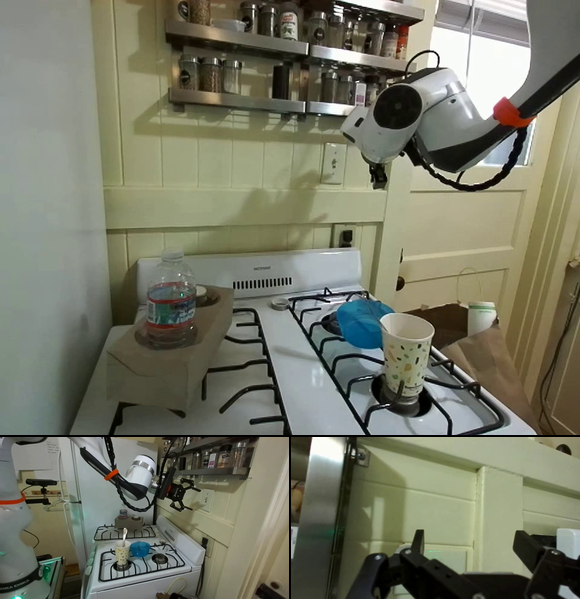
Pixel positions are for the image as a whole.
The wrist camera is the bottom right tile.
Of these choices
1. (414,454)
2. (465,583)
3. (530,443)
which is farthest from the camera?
(530,443)

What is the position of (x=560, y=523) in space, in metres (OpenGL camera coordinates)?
(0.295, -0.013, -0.393)

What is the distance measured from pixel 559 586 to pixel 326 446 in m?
0.195

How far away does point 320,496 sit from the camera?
0.466 ft

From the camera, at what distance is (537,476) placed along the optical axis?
1.144 feet

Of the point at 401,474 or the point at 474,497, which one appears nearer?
the point at 401,474

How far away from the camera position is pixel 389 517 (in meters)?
0.244

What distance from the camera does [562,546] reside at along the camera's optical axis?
321 millimetres

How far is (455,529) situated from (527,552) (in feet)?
0.504

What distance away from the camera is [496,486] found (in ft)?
1.003

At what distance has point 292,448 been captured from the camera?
0.615 feet

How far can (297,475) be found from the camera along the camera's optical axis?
0.609ft

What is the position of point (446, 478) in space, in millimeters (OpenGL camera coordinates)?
(19, 69, -286)

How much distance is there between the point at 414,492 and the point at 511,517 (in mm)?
188

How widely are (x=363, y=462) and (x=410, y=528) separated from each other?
0.115 m

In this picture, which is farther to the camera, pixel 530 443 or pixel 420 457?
pixel 530 443

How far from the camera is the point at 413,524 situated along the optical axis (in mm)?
257
